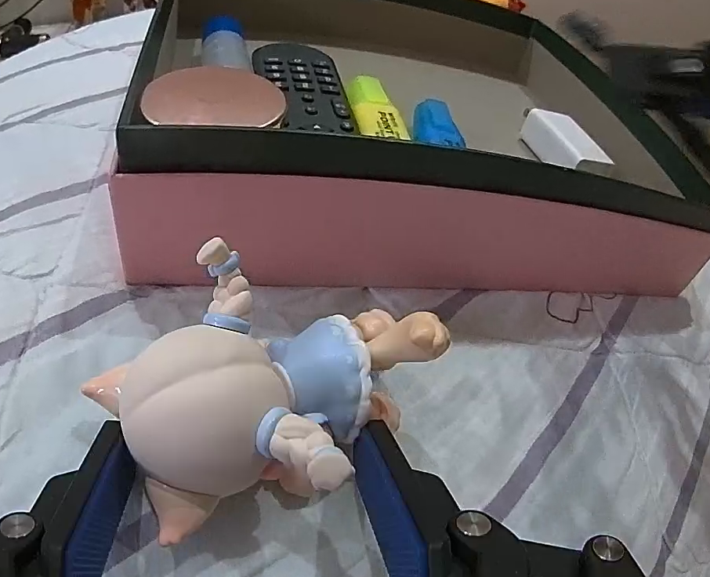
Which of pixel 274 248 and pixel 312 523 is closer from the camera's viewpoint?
pixel 312 523

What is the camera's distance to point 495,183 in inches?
5.71

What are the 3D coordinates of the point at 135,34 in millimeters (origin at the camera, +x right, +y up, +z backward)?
(-140, 178, -273)

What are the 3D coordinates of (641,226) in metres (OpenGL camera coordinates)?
(0.122, 0.026, -0.176)

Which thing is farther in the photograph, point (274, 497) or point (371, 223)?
point (371, 223)

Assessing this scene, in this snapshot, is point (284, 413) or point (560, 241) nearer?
point (284, 413)

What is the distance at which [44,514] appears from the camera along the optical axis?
6.3 cm

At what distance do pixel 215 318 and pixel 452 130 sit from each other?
0.554ft

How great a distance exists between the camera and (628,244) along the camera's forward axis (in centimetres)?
18.2

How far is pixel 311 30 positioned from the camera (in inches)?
11.75

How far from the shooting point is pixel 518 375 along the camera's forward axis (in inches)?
6.40

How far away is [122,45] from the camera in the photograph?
0.845ft

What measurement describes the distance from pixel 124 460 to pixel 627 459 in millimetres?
166

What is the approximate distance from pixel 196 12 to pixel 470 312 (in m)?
0.251

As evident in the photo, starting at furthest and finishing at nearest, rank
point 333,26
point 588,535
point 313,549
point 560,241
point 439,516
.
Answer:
point 333,26 → point 560,241 → point 588,535 → point 313,549 → point 439,516

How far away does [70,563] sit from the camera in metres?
0.056

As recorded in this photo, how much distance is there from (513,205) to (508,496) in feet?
0.295

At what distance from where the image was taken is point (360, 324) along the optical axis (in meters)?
0.114

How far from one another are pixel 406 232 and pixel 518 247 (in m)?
0.047

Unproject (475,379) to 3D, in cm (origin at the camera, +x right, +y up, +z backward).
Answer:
(4.1, -2.9, -15.6)

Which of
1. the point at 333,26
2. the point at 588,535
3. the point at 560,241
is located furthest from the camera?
the point at 333,26

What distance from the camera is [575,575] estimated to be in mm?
67

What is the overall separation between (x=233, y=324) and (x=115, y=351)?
5.2 cm
